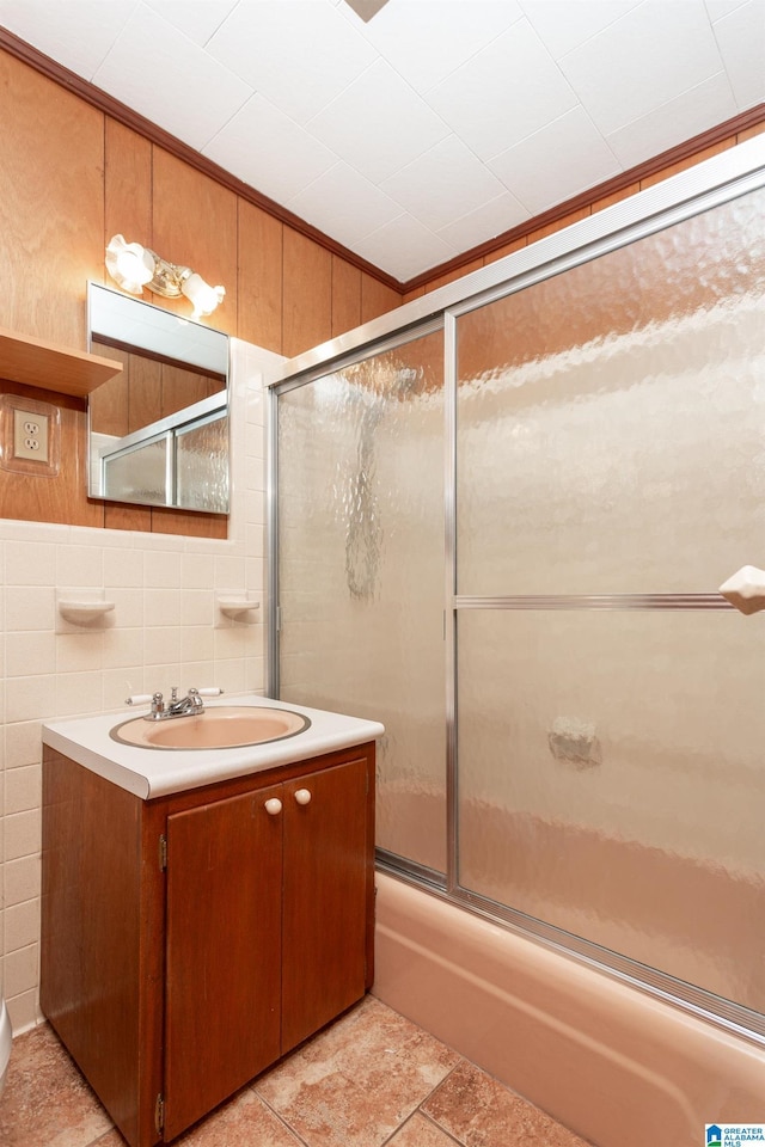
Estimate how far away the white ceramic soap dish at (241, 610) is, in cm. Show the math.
Edges: (216, 605), (260, 607)
True size ≈ 14.2 cm
Apparent size = √((260 − 216)² + (607 − 605)²) = 44 px
Focal length ≈ 590 px
Depth = focal length × true size / apparent size = 590 × 14.2 / 44 = 190.4 cm
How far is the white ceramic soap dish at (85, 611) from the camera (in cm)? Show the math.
Edges: (56, 607), (115, 607)
True size ≈ 15.5 cm
Apparent size = 115 − 56 = 59 px
Depth = focal length × true size / apparent size = 590 × 15.5 / 59 = 155.0 cm
